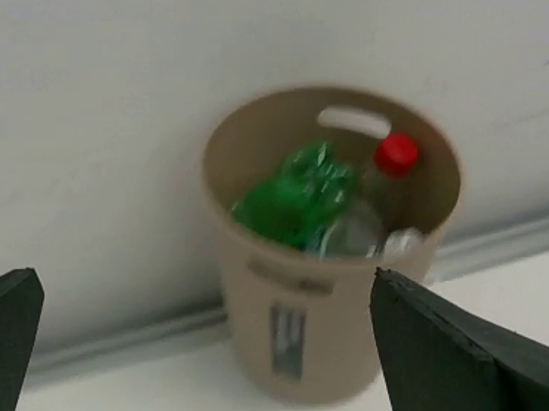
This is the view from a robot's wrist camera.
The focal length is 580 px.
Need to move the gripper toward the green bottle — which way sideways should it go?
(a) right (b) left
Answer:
a
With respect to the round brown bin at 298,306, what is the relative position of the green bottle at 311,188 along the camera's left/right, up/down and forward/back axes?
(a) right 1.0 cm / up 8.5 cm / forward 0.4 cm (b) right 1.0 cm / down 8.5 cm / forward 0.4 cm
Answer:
a
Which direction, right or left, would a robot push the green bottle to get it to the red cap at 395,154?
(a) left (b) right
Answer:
b
